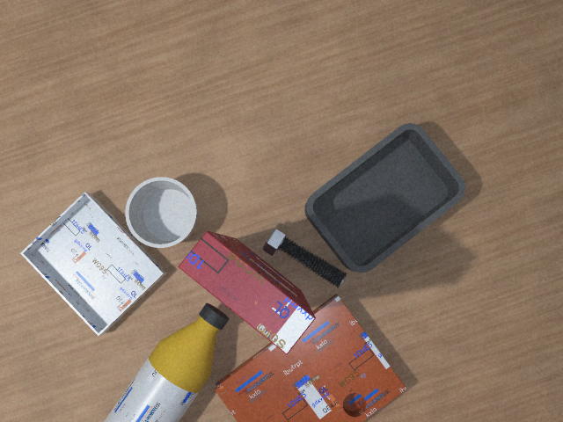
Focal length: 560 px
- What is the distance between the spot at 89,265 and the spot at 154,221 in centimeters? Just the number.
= 8.8
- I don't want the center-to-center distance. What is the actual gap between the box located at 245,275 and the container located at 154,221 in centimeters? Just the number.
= 3.8
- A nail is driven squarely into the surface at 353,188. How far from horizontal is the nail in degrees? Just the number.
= 90
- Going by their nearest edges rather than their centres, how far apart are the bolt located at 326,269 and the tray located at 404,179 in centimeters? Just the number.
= 0.5
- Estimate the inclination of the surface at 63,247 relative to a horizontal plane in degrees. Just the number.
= 0
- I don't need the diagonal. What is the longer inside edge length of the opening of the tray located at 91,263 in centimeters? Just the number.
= 12.0
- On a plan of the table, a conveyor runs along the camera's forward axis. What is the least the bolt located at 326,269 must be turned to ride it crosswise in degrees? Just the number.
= 32
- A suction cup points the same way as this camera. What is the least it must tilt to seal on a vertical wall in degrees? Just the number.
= 86
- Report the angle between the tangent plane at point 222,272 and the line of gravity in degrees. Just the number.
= 90
